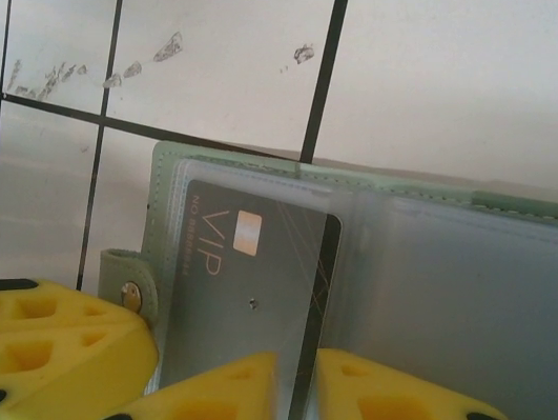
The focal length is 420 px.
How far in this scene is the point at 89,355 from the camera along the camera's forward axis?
9.8cm

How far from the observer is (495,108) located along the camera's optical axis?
85 millimetres

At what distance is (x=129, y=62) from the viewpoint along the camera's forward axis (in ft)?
0.520

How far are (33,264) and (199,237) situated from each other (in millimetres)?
126

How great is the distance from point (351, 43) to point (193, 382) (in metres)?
0.085

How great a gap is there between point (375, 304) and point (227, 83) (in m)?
0.080

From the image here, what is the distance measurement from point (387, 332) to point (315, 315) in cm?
1.8

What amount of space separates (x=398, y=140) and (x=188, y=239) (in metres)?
0.069

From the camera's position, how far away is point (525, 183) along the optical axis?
81 millimetres

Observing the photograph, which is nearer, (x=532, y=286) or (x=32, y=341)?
(x=532, y=286)

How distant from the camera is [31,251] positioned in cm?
20.6

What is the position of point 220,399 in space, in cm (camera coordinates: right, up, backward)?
(-1.0, -3.2, -7.0)

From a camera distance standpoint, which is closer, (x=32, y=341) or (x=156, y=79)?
(x=32, y=341)

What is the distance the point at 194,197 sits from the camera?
12.8 cm

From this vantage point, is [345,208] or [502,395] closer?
[502,395]

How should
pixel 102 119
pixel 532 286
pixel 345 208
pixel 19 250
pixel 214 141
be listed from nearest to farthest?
1. pixel 532 286
2. pixel 345 208
3. pixel 214 141
4. pixel 102 119
5. pixel 19 250

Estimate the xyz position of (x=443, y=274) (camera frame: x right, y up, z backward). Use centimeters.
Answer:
(3.4, -1.3, -8.4)

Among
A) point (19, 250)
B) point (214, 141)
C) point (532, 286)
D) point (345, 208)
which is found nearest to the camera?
point (532, 286)

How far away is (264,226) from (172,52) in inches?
2.95

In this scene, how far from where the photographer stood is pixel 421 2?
0.308 ft

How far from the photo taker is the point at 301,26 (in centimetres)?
11.3

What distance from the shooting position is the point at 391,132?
0.322ft

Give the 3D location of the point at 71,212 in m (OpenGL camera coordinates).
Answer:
(-0.090, -0.001, -0.183)
